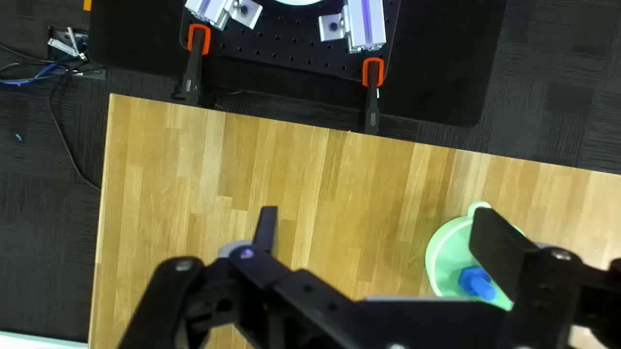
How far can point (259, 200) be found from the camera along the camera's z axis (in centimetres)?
57.5

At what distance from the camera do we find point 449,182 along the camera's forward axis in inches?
22.44

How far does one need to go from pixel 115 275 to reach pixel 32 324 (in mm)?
1229

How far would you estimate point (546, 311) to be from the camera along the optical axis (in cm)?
8.3

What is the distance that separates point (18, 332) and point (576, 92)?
2.336 metres

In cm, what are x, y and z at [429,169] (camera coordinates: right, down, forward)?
(19.0, -1.1, 56.7)

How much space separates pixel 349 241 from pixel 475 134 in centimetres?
93.7

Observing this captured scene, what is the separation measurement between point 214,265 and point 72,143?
4.896 feet

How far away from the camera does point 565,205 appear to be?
575 millimetres

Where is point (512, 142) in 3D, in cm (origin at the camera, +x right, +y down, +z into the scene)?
(74.5, -12.6, 130.9)

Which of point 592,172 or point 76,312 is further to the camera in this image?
point 76,312

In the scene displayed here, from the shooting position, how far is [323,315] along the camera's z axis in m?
0.082

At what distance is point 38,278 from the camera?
4.597 ft

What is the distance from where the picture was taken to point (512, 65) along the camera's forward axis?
127.5 cm

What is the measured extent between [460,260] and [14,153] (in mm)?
1558

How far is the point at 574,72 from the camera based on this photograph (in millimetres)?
1278

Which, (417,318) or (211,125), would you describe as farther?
(211,125)

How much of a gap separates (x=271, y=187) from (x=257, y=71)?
18.1 cm

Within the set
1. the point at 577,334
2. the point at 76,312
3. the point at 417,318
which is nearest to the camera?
the point at 417,318

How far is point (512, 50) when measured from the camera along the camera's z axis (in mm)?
1269

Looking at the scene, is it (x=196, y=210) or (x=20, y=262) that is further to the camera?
(x=20, y=262)

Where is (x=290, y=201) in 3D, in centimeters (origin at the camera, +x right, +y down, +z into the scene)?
(-3.2, 4.1, 57.4)

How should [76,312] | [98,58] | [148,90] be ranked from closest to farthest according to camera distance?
[98,58]
[148,90]
[76,312]
